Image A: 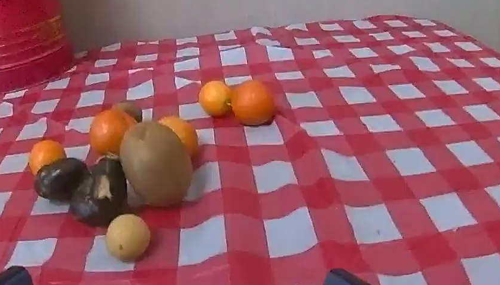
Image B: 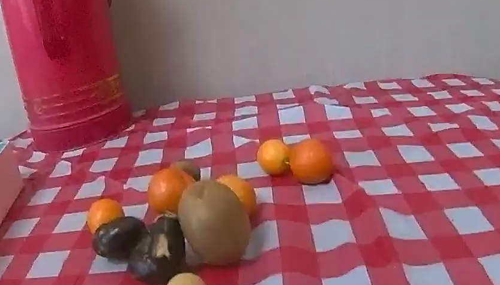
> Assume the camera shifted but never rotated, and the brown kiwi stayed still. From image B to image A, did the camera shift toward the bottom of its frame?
yes
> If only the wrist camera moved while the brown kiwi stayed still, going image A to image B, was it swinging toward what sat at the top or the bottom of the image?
the top
